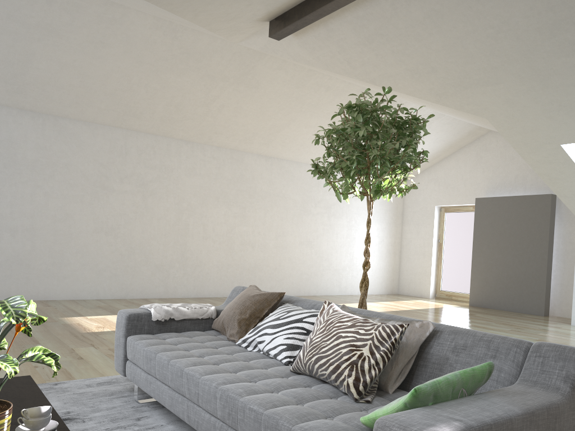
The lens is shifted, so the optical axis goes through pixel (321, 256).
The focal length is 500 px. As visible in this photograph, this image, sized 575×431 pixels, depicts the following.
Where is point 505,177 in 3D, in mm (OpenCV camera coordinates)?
(3742, -1627, 10156)

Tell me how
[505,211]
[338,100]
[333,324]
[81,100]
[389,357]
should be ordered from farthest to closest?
1. [505,211]
2. [338,100]
3. [81,100]
4. [333,324]
5. [389,357]

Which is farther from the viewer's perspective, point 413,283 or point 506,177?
point 413,283

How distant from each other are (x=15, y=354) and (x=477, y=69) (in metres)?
5.30

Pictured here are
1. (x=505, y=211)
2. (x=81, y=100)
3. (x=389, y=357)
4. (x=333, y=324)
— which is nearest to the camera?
(x=389, y=357)

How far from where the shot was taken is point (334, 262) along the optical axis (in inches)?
433

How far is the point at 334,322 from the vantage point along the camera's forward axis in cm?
222

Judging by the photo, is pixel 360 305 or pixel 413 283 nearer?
pixel 360 305

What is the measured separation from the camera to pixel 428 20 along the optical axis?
16.7ft

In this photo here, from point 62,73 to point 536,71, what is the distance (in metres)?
5.90

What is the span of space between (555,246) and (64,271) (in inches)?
334

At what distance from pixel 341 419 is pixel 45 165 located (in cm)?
730

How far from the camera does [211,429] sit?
2102mm

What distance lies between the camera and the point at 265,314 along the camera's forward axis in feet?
9.89

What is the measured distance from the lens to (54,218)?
7.51 metres

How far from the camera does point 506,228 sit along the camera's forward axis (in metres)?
9.75

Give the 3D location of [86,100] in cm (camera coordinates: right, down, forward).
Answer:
(-343, -227, 725)

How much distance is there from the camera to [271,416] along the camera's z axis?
1.75 metres

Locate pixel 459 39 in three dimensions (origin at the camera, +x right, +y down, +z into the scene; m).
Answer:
(1.43, -2.26, 5.19)

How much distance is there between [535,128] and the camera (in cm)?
617

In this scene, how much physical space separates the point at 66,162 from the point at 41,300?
83.3 inches

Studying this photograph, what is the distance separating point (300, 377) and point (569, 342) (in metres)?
5.15

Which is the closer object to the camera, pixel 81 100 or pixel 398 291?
pixel 81 100
